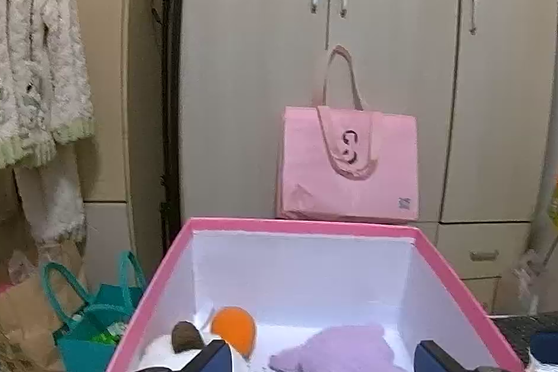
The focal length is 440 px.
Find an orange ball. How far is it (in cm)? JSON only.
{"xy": [232, 324], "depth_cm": 35.2}
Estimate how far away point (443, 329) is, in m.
0.30
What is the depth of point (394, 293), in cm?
40.1
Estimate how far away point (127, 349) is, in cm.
20.1
